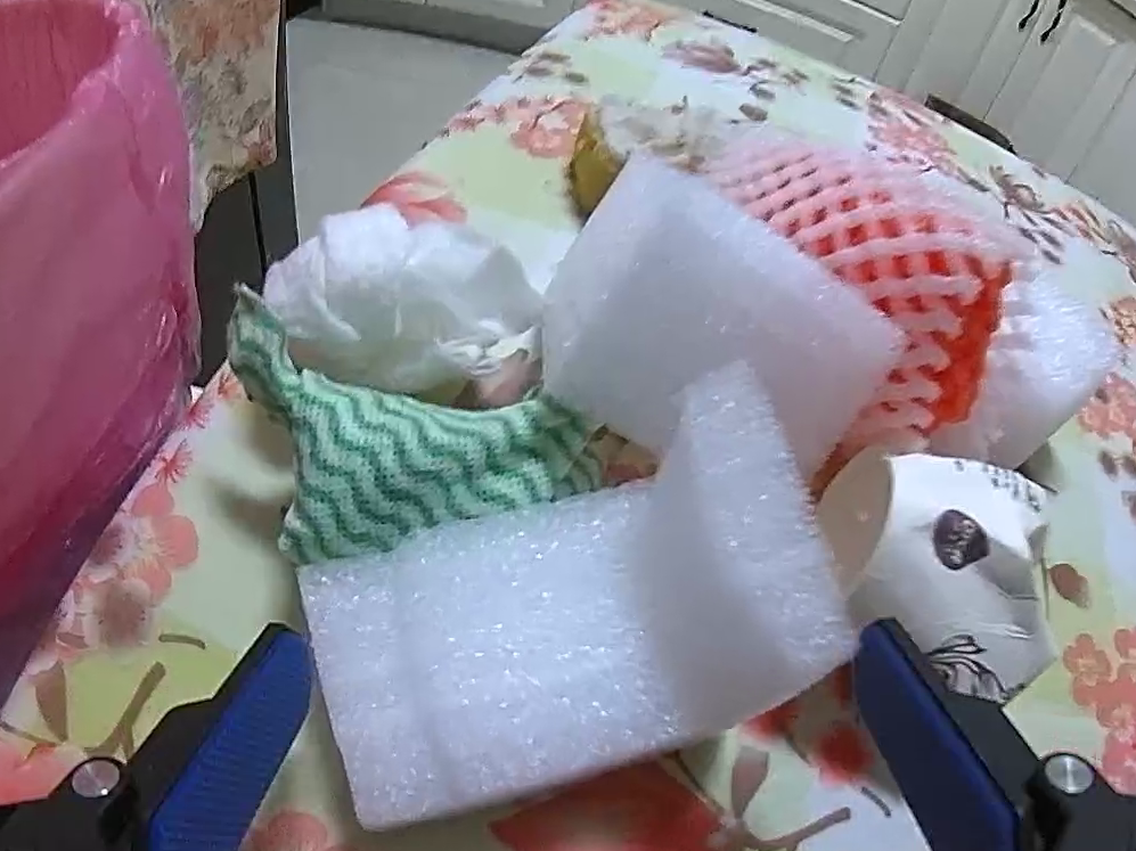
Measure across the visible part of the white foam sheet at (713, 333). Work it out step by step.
Real size ≈ 5.0 cm
Edge pixels: (642, 444), (777, 236)
Size in the image = √((777 − 642)² + (444 − 236)²) = 248 px
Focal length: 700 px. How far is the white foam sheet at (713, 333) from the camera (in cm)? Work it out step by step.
Distance from the camera = focal length × real size ÷ size in the image = 700 × 5.0 ÷ 248 = 14.1 cm
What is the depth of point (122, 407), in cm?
16.8
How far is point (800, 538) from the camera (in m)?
0.110
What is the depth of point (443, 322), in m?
0.165
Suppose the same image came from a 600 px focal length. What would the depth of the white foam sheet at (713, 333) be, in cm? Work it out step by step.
Distance from the camera = focal length × real size ÷ size in the image = 600 × 5.0 ÷ 248 = 12.1 cm
